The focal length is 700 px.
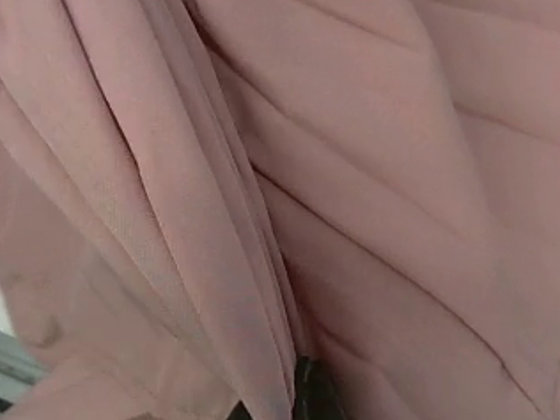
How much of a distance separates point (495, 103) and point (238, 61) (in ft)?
0.244

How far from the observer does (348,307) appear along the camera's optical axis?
0.187 m

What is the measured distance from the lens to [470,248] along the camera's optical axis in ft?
0.622

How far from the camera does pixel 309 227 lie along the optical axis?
0.196m

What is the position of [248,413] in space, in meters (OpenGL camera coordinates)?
(-0.005, -0.033, -0.110)

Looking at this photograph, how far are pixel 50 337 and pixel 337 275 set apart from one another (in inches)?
4.11

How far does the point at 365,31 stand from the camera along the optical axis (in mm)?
198

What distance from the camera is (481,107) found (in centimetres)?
20.5

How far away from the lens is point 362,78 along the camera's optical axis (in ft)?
0.641

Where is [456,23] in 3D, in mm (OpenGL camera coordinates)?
(51, 53, -207)

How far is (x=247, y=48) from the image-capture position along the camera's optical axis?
7.89 inches

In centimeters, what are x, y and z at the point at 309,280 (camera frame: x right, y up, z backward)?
(0.8, -2.0, -19.1)

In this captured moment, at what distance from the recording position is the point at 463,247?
18.9 cm

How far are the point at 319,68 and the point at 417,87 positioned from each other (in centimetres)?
2.7

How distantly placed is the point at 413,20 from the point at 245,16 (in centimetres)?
4.6

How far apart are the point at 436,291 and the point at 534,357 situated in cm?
3.4

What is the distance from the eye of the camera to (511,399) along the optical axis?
18.9 cm

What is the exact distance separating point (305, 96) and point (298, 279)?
0.050 metres
